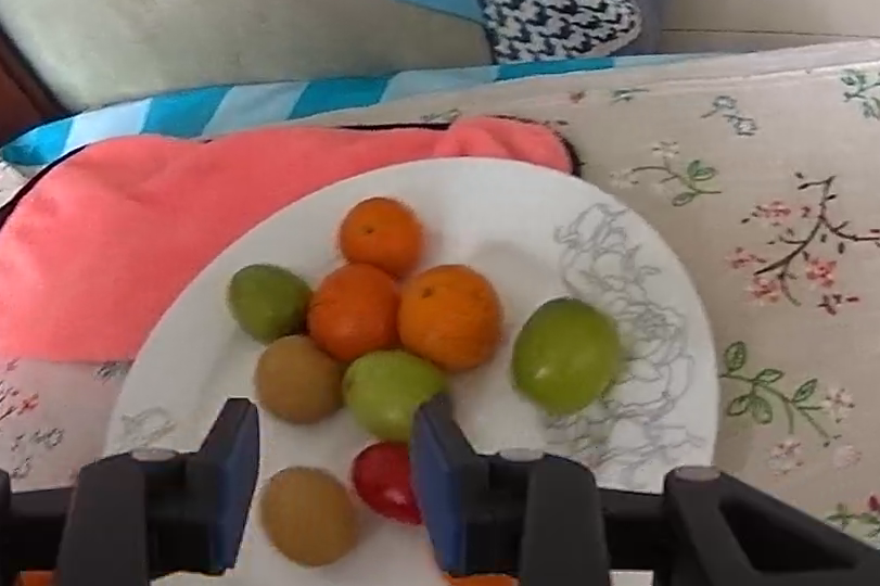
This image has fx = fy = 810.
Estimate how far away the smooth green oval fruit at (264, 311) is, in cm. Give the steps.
Actual span ≈ 2.7 cm
Edge pixels: (258, 340), (275, 264)
Span in pixels = √((275 − 258)² + (340 − 264)²) = 78 px
Distance from the camera = focal length × actual span / span in pixels = 810 × 2.7 / 78 = 28.0 cm
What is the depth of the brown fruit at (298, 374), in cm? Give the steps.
Actual span ≈ 2.9 cm
Edge pixels: (298, 334), (298, 423)
Span in pixels = 423 − 334 = 89 px
Distance from the camera = focal length × actual span / span in pixels = 810 × 2.9 / 89 = 26.4 cm
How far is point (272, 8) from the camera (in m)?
0.407
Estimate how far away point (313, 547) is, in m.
0.218
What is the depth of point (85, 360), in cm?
34.4
